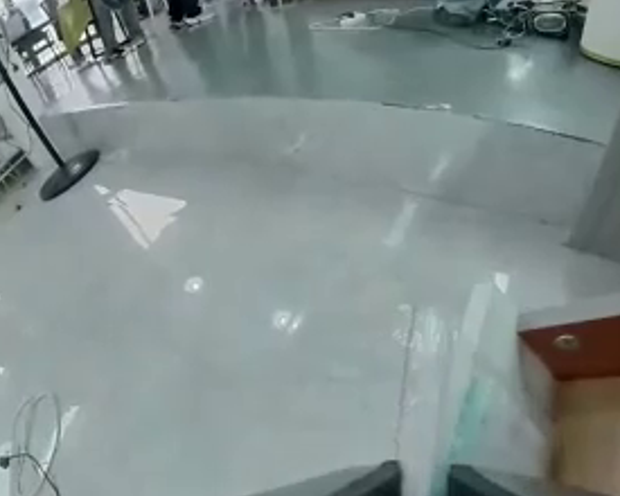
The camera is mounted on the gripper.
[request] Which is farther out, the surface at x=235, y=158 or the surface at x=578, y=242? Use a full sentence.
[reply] Comparing the surface at x=578, y=242 and the surface at x=235, y=158, the more distant object is the surface at x=235, y=158.
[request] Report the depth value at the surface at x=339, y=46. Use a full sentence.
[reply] The camera sees the surface at x=339, y=46 at a depth of 1487 millimeters.
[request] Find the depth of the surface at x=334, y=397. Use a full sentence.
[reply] The camera is separated from the surface at x=334, y=397 by 709 millimeters.
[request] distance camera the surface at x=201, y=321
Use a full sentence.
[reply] The depth of the surface at x=201, y=321 is 978 millimeters.
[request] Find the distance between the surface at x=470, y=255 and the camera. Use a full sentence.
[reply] The camera's distance to the surface at x=470, y=255 comes out to 860 millimeters.
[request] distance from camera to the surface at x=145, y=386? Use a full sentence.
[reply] The camera's distance to the surface at x=145, y=386 comes out to 893 millimeters.
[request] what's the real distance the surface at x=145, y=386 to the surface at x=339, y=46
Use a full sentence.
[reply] As the crow flies, the surface at x=145, y=386 to the surface at x=339, y=46 is 1497 millimeters.
